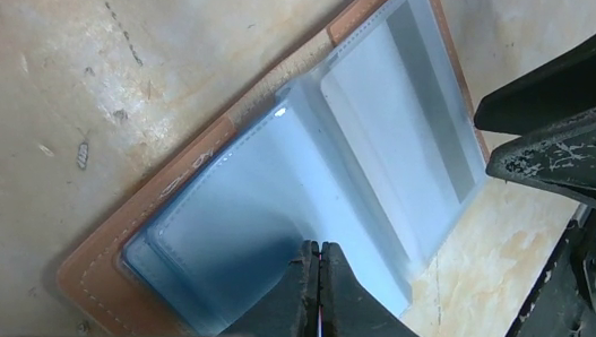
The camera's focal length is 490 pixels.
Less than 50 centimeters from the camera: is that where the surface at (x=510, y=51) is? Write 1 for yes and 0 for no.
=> 1
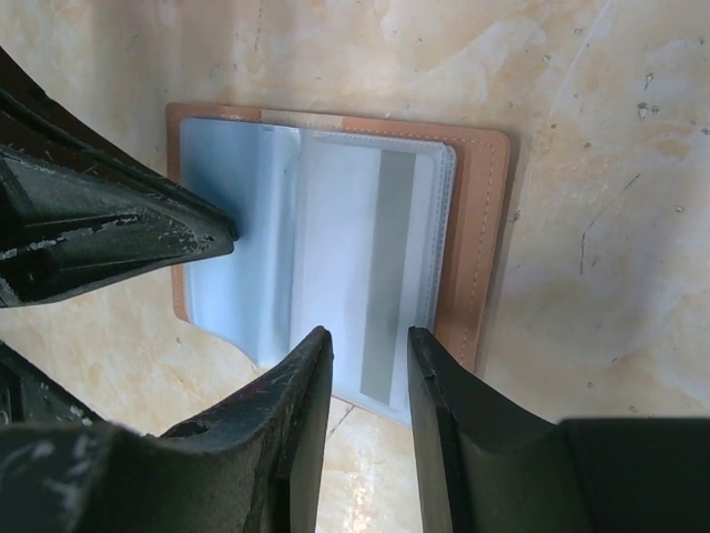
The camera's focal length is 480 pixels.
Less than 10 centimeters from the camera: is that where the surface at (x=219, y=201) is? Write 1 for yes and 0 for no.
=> 0
